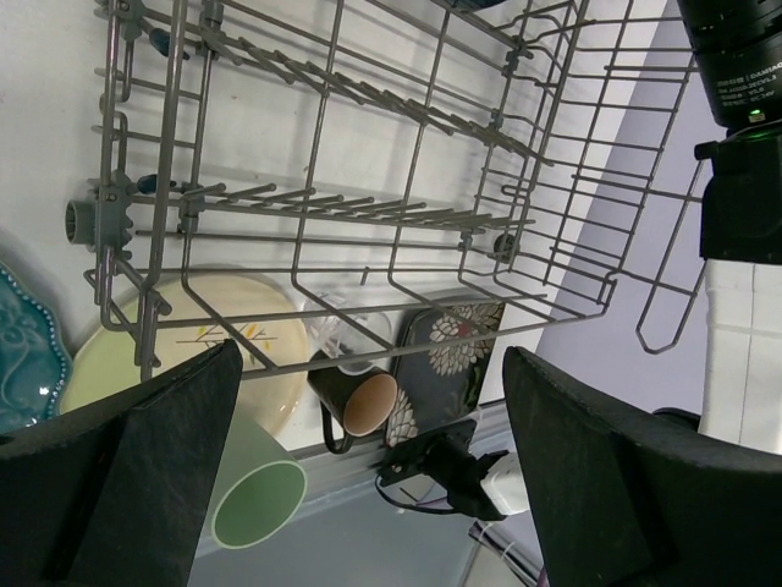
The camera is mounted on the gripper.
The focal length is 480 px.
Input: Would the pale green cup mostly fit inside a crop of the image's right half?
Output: no
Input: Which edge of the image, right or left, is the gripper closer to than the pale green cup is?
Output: right
